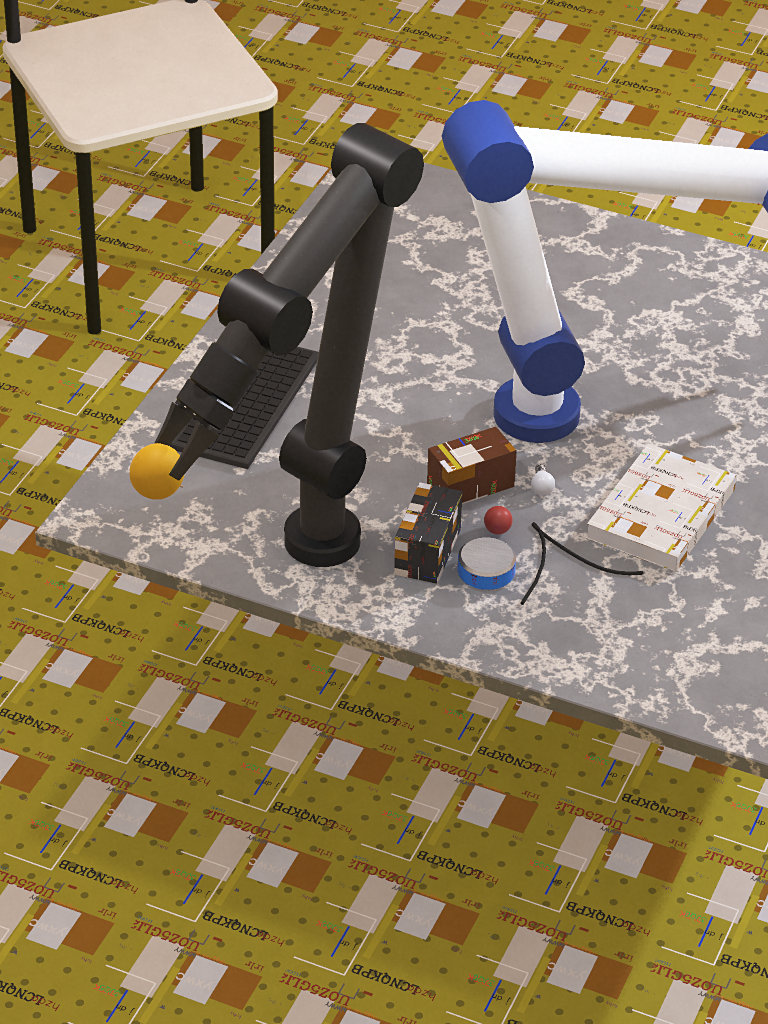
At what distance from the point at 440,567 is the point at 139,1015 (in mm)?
847

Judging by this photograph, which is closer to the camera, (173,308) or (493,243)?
(493,243)

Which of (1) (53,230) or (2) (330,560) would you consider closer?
(2) (330,560)

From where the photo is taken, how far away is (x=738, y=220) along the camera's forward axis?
580.3 cm

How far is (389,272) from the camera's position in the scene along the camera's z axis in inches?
180.63

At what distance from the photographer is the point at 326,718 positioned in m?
4.670

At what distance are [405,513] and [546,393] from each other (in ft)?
1.130

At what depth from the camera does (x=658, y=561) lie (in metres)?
4.047

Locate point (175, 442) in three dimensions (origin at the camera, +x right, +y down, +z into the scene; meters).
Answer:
(-0.322, -0.107, 4.221)

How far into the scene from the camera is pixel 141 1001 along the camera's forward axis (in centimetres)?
420.6

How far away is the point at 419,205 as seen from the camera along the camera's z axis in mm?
4737

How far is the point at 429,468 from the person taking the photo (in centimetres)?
414.9

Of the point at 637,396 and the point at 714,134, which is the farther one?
the point at 714,134

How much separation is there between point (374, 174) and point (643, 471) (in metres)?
0.745

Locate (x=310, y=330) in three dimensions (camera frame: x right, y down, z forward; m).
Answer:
(-0.120, -0.296, 4.464)

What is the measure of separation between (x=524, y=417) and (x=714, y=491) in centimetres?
32.6

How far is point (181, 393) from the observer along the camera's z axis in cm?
367.8
